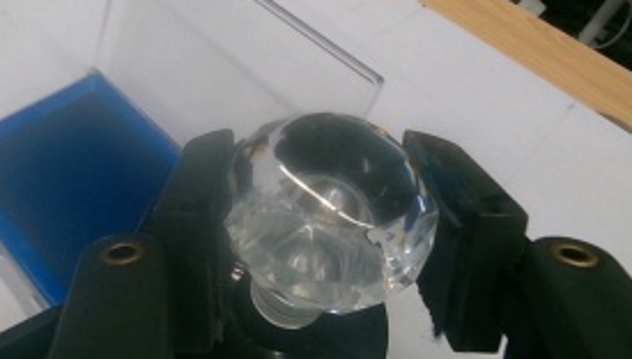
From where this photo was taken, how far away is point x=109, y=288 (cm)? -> 6.3 cm
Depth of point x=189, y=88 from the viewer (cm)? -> 23.0 cm
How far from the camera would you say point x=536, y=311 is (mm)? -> 69 mm
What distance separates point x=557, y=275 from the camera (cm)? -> 6.8 cm
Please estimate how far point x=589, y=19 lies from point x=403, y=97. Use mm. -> 1581 mm
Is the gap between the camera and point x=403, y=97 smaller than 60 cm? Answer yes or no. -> Yes
